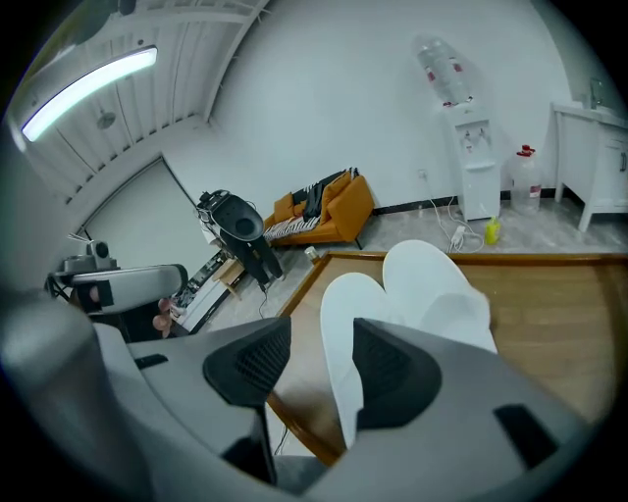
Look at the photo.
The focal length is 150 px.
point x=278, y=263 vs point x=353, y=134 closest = point x=353, y=134
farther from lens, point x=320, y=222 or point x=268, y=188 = point x=268, y=188
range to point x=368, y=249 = 1.31m
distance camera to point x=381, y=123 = 0.98m
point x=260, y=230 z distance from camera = 1.19m
